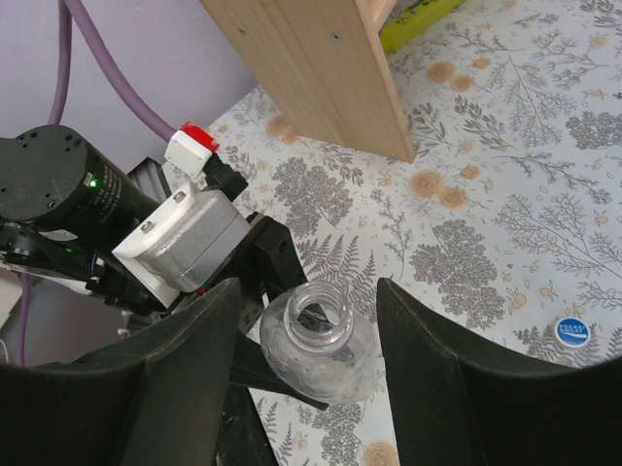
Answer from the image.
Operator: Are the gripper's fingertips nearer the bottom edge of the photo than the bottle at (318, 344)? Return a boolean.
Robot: False
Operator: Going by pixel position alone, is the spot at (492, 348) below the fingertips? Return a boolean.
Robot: True
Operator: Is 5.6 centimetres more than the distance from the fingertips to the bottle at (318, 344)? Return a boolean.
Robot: True
